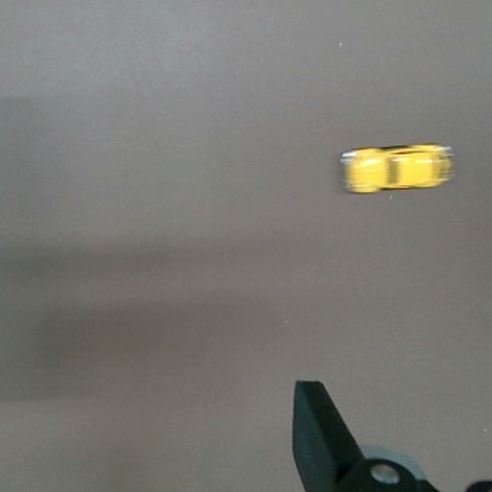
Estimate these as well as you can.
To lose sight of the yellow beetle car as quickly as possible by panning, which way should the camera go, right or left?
Left
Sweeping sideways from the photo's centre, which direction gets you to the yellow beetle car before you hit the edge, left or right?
Right
